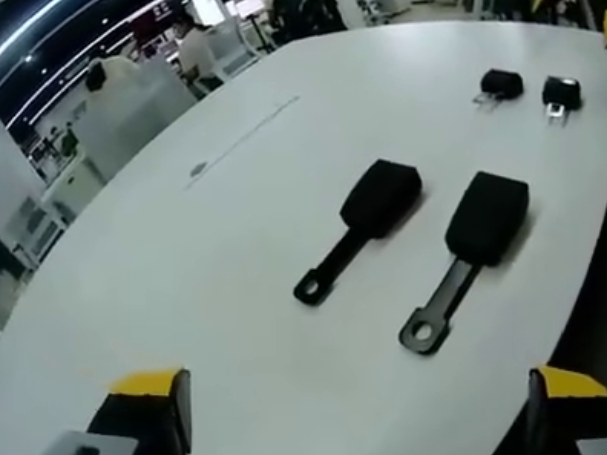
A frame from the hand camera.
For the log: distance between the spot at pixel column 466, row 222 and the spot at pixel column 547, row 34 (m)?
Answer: Estimated: 0.529 m.
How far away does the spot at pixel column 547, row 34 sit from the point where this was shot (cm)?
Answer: It's 40.6 cm away.
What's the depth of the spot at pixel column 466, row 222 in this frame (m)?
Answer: It's about 0.223 m away.
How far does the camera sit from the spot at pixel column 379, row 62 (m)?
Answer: That's 0.567 m.
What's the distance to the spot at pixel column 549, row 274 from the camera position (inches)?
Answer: 7.4 in.
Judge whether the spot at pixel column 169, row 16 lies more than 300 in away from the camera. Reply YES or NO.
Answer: NO
